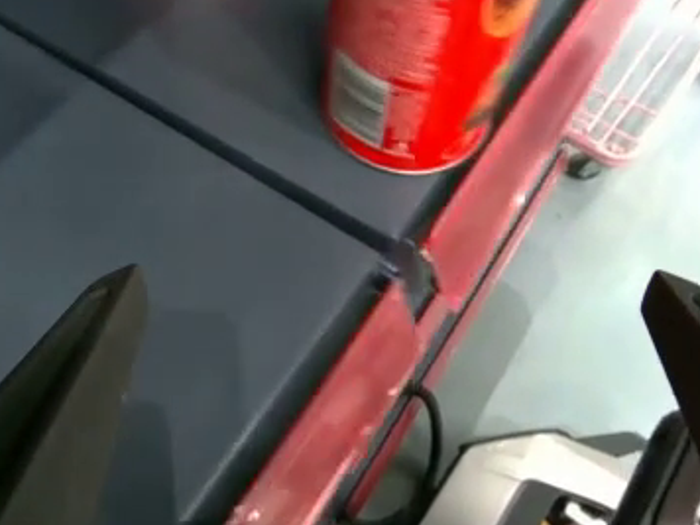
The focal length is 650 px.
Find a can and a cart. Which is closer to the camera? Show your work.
Can: pixel (433, 12), depth ~ 18.6 cm
Cart: pixel (673, 46), depth ~ 164.8 cm
Compare the depths: 18.6 < 164.8
Closer to the camera: can
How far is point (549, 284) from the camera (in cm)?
134.2
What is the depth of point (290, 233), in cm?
23.4
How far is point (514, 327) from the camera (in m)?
1.289
